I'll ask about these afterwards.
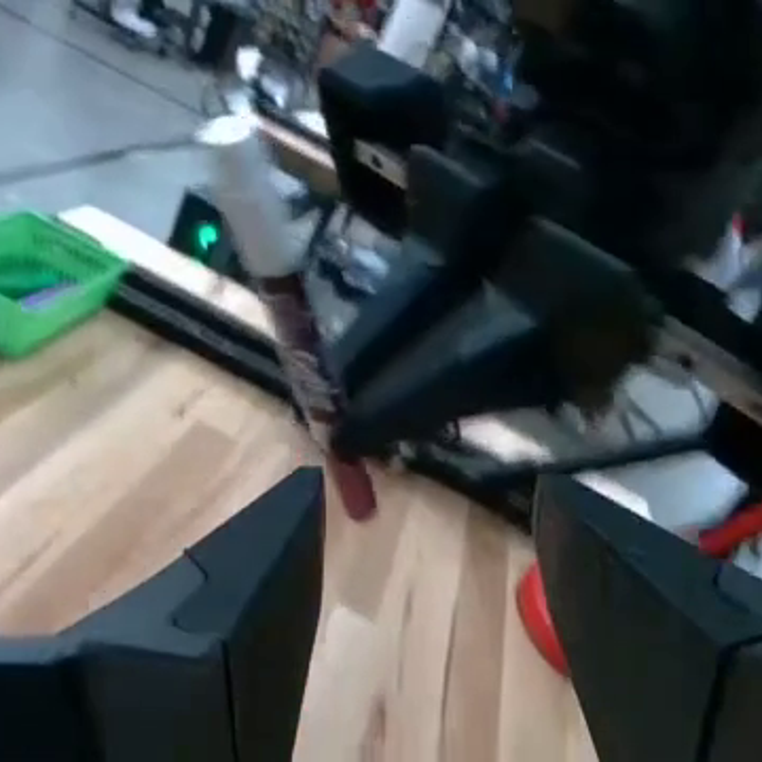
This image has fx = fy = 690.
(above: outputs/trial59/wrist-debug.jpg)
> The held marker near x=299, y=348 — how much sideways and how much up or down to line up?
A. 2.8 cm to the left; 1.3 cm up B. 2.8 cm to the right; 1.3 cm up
A. 2.8 cm to the left; 1.3 cm up
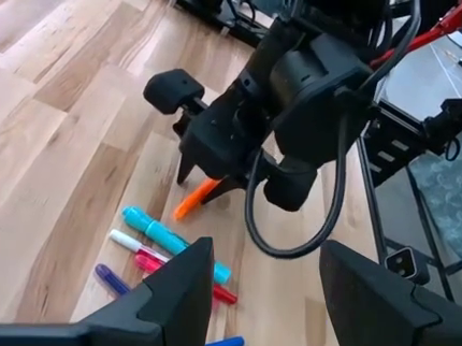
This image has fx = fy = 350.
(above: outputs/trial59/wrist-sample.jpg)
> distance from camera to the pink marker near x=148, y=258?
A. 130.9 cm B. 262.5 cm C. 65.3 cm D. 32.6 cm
D. 32.6 cm
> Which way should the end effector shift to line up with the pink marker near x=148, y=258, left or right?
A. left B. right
A. left
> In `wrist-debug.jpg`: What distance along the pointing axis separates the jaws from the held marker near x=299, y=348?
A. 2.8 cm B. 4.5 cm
B. 4.5 cm
